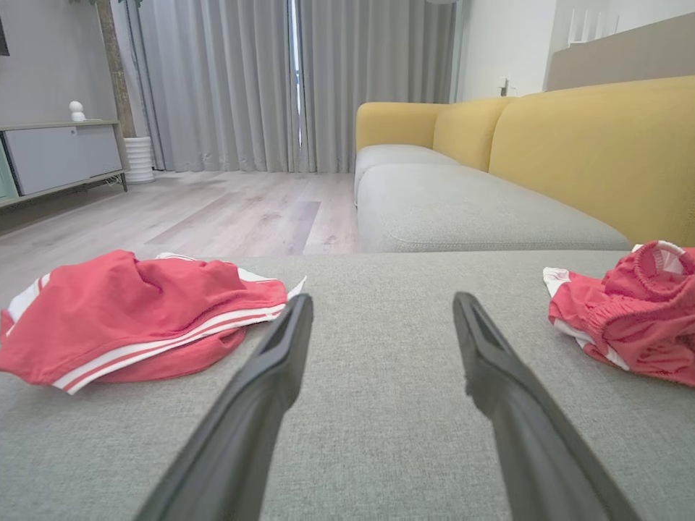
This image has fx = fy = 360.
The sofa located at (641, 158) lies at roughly 29.1 in from the camera.
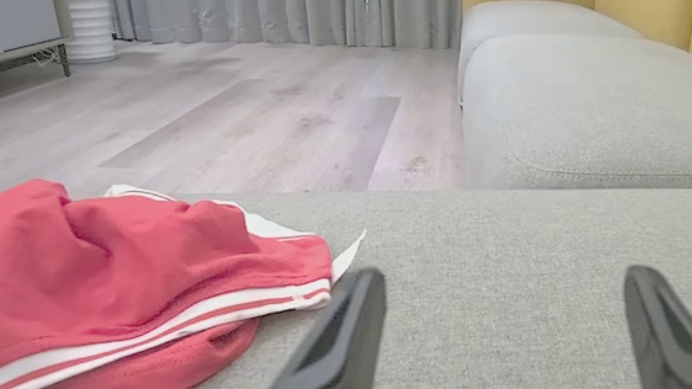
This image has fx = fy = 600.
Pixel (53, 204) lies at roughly 12.4 in from the camera.
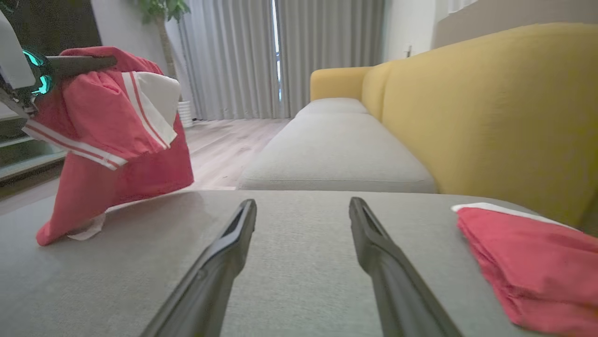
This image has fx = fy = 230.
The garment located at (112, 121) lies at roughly 9.7 in from the camera.
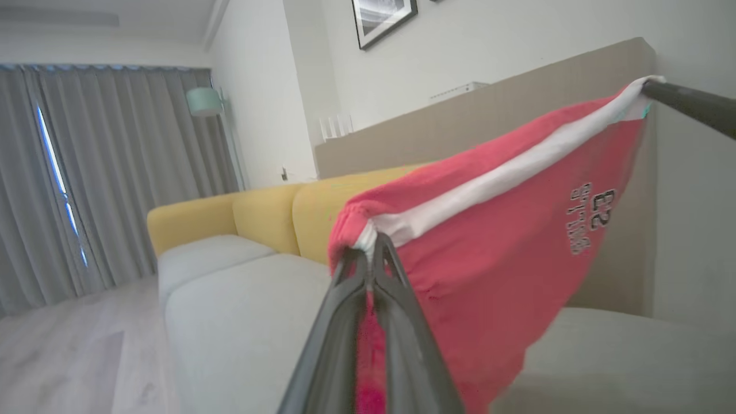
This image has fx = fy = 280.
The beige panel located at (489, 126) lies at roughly 35.2 in from the camera.
